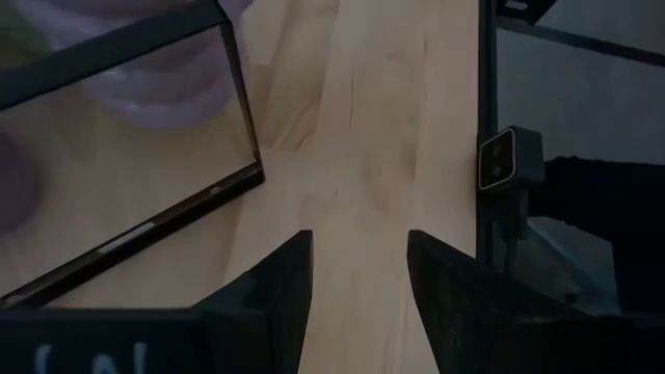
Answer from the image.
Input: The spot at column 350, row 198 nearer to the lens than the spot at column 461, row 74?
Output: Yes.
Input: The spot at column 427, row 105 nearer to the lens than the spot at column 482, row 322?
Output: No.
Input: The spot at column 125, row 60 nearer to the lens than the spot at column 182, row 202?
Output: Yes.
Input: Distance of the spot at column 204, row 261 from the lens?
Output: About 9.8 inches.
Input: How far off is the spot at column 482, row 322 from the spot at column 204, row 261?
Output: About 8.9 inches.
